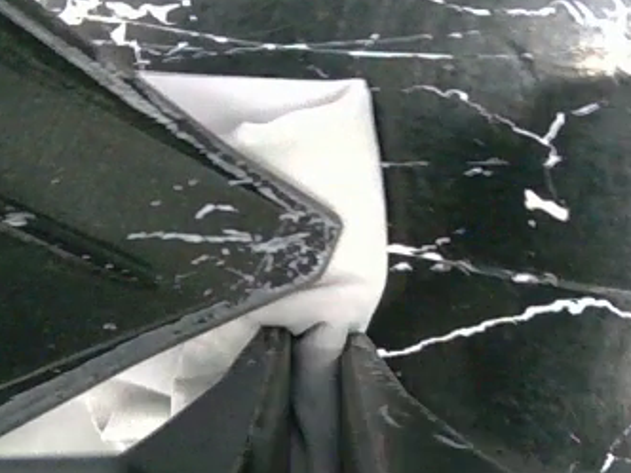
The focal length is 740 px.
depth to the cloth seen at x=333, y=170 - 14.0 cm
distance between the cloth seen at x=333, y=170 and point x=331, y=462 - 5.8 cm
camera range to point x=287, y=29 - 15.0 cm
depth difference (point x=554, y=128 farther than point x=181, y=116) - 2.4 cm
Euclidean distance point x=554, y=128 to point x=227, y=38 - 6.9 cm
